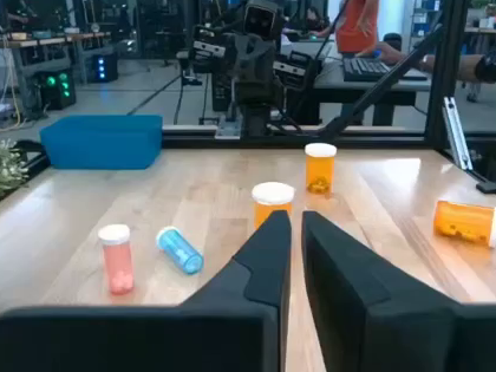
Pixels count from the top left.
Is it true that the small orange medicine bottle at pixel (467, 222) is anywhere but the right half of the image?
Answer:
no
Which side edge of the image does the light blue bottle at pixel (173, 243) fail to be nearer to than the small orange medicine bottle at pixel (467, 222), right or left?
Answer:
right
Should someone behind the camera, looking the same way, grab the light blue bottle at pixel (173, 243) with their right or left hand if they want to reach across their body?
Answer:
right
